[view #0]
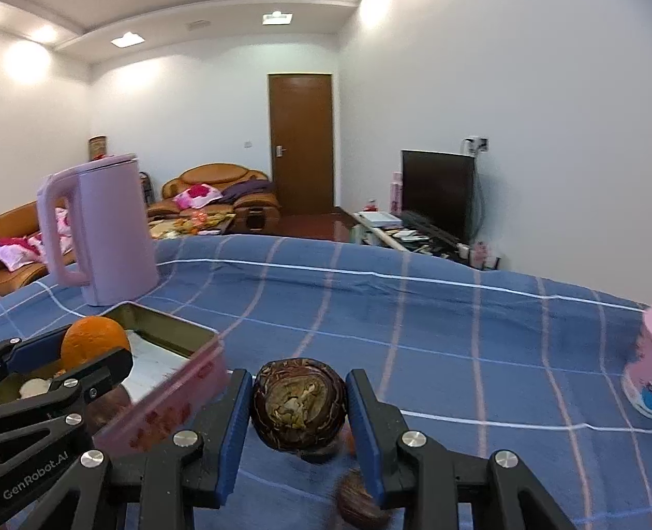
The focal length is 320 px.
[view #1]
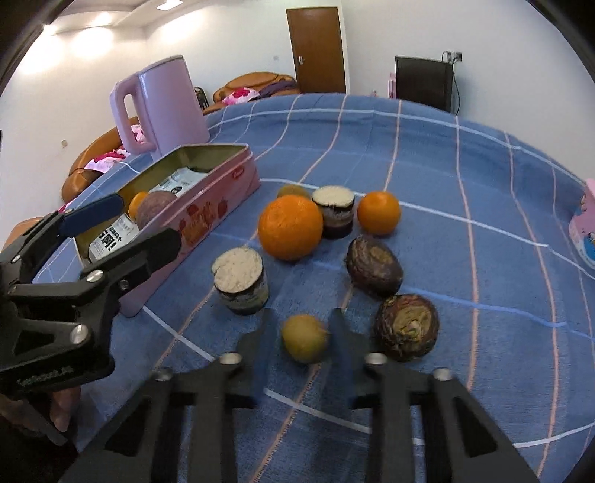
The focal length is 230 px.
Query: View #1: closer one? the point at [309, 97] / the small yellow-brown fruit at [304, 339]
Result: the small yellow-brown fruit at [304, 339]
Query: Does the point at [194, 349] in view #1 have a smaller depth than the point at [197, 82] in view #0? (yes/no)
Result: yes
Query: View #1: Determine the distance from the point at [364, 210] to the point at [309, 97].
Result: about 1 foot
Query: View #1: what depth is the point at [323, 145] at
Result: about 1 foot
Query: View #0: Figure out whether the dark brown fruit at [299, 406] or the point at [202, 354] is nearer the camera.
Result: the dark brown fruit at [299, 406]
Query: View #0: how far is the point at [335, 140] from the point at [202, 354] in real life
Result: about 15 feet
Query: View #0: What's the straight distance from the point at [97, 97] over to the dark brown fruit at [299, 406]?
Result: about 17 feet
